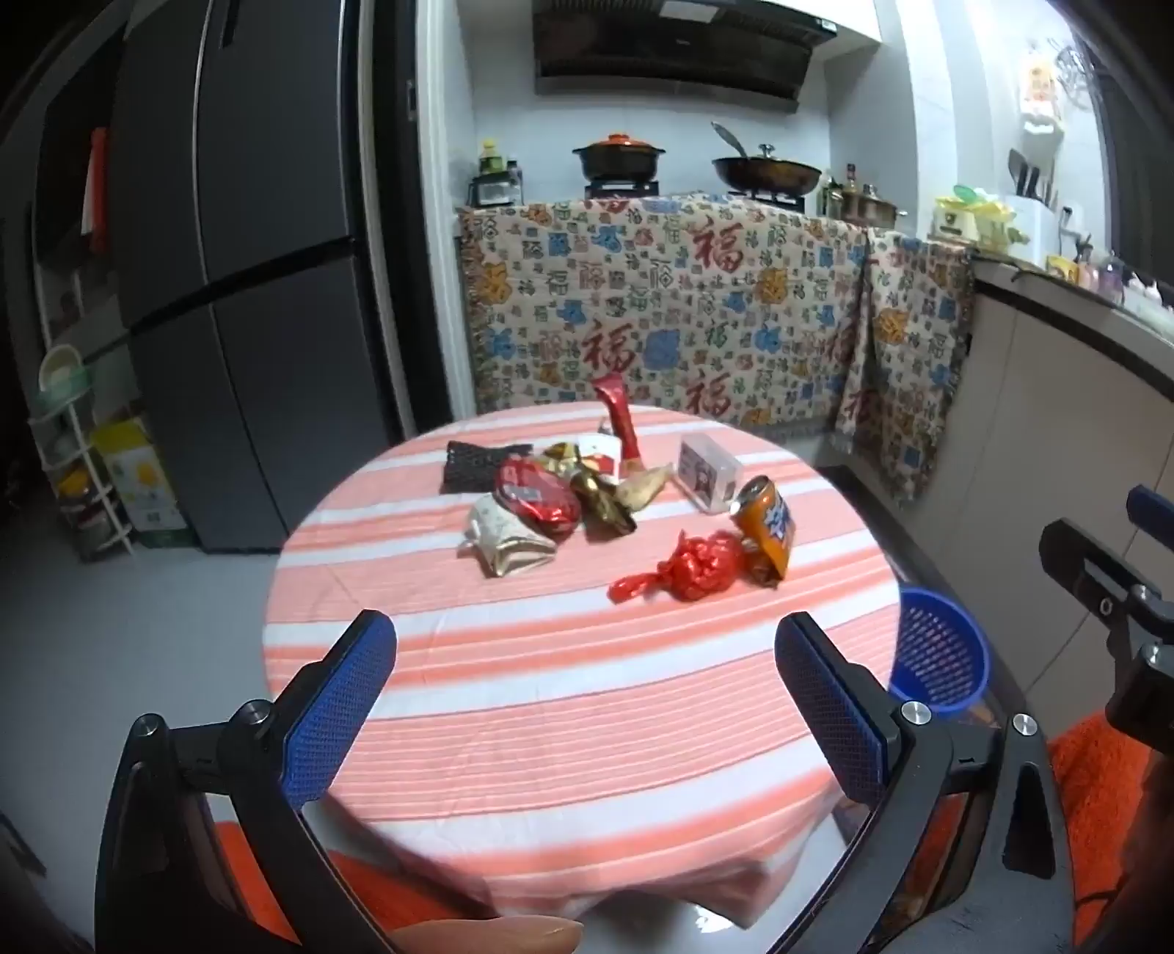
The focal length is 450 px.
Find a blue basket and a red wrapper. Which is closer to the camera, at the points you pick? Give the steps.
Blue basket: pixel (943, 657), depth ≈ 58.3 cm
Red wrapper: pixel (527, 492), depth ≈ 44.4 cm
Depths: 44.4 < 58.3
Answer: red wrapper
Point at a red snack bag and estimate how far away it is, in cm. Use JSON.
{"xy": [703, 568], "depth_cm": 38.2}
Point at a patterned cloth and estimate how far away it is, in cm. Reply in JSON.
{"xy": [727, 310], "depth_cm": 94.1}
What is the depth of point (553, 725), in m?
0.29
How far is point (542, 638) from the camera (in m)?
0.36
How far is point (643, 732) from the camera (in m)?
0.28
